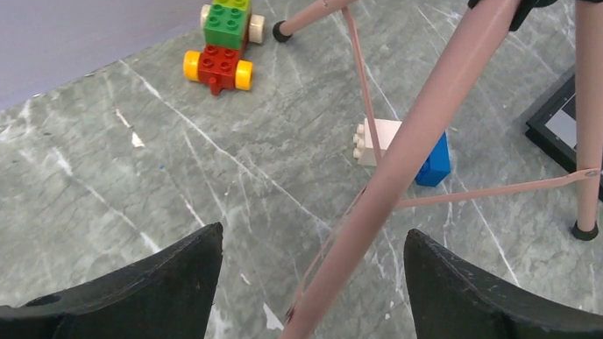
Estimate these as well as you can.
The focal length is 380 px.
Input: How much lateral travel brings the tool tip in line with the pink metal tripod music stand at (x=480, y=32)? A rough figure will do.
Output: 5 cm right
